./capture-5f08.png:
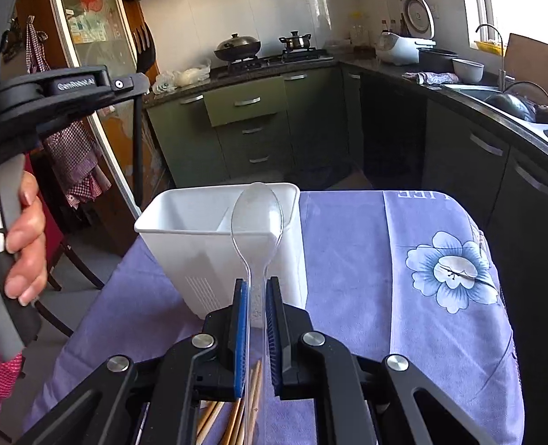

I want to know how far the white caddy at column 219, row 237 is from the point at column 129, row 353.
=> 23.0 cm
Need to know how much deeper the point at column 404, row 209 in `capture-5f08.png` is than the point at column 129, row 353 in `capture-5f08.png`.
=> 12.9 cm
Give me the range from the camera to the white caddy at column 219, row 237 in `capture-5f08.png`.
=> 19.6 cm
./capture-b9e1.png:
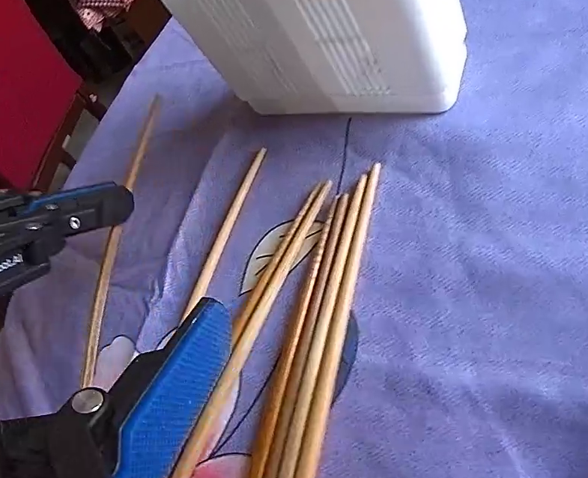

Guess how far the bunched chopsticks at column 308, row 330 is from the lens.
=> 19.8 cm
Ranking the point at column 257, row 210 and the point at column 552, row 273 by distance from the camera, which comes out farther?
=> the point at column 257, row 210
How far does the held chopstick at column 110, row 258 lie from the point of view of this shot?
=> 29.7 cm
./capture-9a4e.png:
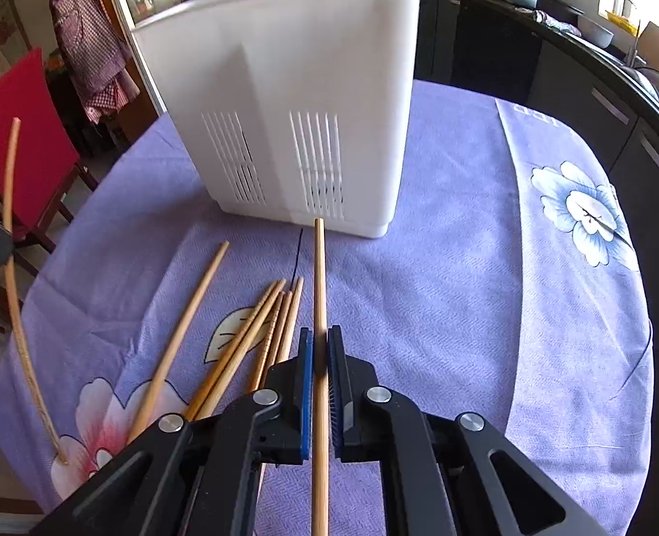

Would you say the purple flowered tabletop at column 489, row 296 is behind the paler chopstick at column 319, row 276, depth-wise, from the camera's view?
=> yes
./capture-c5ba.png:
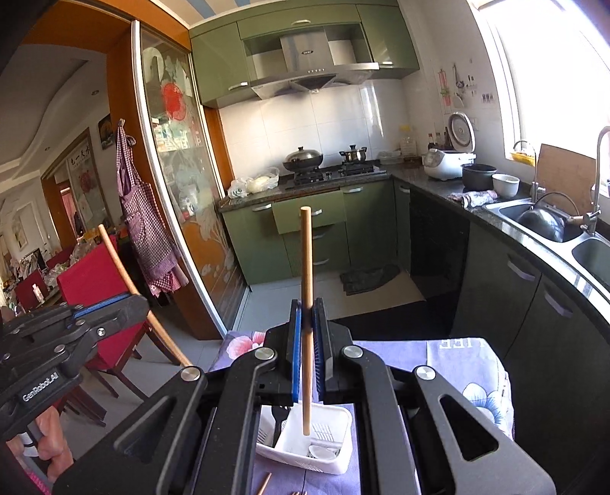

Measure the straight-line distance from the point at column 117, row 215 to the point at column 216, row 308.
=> 206.5 cm
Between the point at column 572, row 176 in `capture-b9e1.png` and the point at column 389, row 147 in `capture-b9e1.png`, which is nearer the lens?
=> the point at column 572, row 176 in `capture-b9e1.png`
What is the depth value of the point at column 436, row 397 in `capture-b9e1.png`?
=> 16.3 cm
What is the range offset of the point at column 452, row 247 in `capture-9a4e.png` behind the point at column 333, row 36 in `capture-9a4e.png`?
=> 10.7 cm
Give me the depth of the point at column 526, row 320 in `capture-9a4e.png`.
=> 16.2 cm
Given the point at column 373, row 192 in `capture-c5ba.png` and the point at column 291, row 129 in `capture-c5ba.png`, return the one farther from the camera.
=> the point at column 291, row 129 in `capture-c5ba.png`
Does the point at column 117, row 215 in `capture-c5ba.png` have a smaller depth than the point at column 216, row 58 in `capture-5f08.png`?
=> no
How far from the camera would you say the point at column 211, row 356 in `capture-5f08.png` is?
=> 7.5 cm
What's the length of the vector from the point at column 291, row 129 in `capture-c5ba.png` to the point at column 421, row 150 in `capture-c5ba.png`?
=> 117.5 cm
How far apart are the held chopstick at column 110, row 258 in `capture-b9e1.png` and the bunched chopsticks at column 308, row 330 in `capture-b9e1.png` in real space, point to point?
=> 16.6 cm
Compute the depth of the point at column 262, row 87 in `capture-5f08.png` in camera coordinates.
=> 141.3 cm
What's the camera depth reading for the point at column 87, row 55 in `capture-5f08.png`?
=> 89.1 cm
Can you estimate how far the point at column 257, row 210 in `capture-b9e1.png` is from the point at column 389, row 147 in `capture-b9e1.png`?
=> 7.8 cm
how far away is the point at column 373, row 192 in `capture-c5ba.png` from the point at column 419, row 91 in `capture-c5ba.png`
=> 105.6 cm
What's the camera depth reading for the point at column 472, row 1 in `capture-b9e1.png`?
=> 24.7 cm
